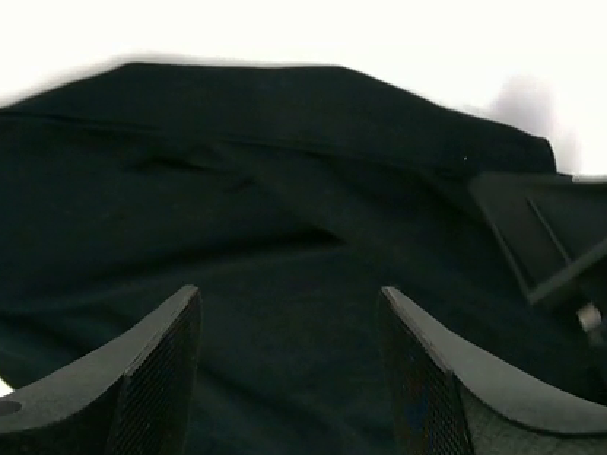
Operator: What's the remaining forward stroke to the black cloth near (291,191)?
Robot: 14.7 cm.
